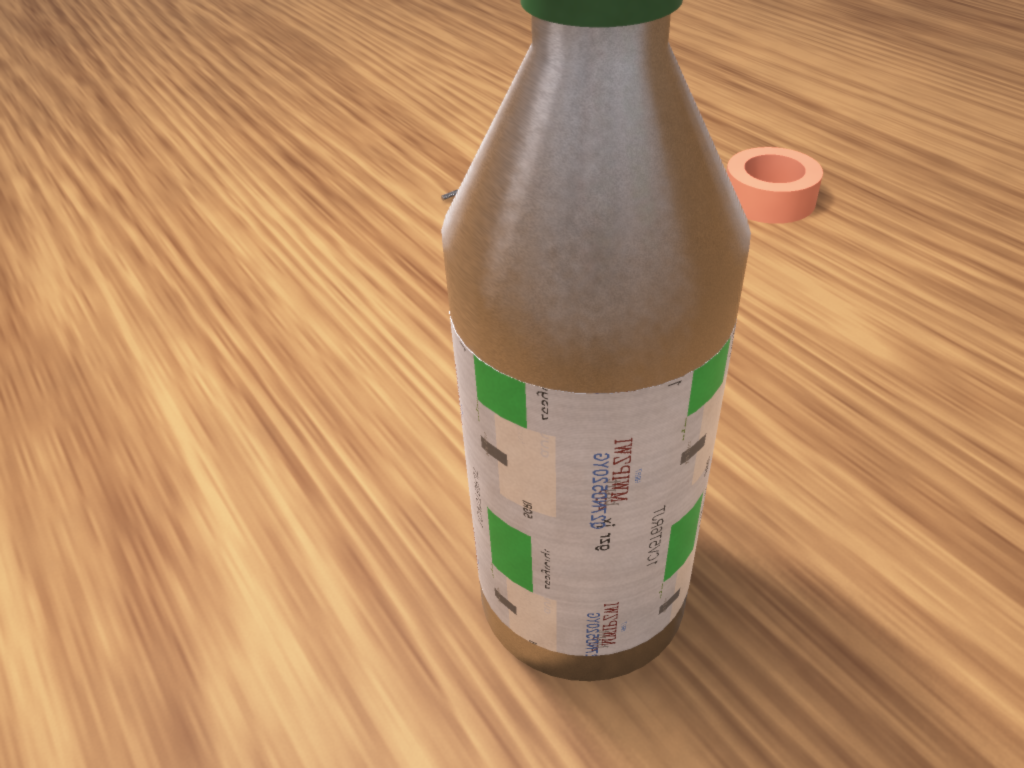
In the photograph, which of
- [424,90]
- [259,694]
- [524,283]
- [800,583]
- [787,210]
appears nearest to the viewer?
[524,283]

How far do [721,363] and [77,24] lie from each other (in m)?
0.745

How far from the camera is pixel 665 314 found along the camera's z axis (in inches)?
6.47

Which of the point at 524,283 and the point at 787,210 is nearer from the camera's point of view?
the point at 524,283

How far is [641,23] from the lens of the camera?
0.147 metres

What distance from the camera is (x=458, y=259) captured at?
0.176 meters

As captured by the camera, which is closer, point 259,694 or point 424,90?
point 259,694

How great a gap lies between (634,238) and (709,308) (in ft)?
0.078

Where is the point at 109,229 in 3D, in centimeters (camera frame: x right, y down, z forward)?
(-22.4, -8.6, 46.6)

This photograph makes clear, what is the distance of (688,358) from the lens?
17.6 centimetres

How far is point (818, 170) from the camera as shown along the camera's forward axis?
447 millimetres

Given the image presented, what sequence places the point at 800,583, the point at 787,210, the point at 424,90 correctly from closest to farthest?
the point at 800,583 → the point at 787,210 → the point at 424,90

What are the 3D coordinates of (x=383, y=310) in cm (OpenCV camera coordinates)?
(-6.2, -3.5, 40.1)

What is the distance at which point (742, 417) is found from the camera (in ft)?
1.110

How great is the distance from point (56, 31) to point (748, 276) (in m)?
0.636

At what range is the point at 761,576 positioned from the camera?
0.282 meters

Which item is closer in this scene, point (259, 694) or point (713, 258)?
point (713, 258)

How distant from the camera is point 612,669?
0.253 m

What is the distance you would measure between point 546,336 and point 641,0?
6.3 cm

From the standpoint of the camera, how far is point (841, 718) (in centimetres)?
24.5

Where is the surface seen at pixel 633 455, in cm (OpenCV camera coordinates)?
(2.8, 1.6, 19.0)

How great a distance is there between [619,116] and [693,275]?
1.34 inches

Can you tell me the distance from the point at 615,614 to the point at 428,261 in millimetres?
246
